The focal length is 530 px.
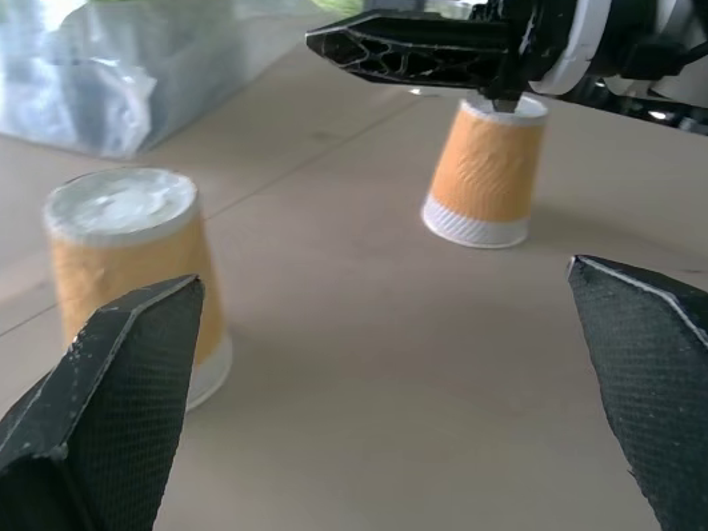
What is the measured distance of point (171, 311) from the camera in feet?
0.275

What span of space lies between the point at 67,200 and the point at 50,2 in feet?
0.790

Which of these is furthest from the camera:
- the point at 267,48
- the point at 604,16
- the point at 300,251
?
the point at 267,48

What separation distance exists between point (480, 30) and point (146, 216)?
0.145 metres

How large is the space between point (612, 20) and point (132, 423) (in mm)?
214

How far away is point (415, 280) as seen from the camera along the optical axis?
12.54 inches

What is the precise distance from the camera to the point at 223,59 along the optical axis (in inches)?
20.00

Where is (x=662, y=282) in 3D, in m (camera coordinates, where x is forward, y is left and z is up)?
(0.080, -0.047, -0.003)

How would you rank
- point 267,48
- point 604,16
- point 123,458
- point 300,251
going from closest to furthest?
point 123,458
point 604,16
point 300,251
point 267,48

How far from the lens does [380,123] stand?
1.712ft

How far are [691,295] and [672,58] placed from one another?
171mm

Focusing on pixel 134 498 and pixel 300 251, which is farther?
pixel 300 251

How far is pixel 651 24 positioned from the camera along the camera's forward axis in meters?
0.200

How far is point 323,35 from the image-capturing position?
0.201 meters

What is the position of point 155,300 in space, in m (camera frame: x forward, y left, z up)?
(0.079, 0.030, -0.005)

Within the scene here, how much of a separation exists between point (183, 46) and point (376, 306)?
0.299 metres

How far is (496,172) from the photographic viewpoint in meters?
0.322

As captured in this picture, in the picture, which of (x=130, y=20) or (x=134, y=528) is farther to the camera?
(x=130, y=20)

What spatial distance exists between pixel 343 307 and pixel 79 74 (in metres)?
0.273

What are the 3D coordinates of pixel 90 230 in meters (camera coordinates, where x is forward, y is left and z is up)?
(0.185, 0.095, 0.013)

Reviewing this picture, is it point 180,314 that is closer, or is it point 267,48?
point 180,314

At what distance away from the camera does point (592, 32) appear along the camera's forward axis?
7.58 inches

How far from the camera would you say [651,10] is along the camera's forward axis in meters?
0.198
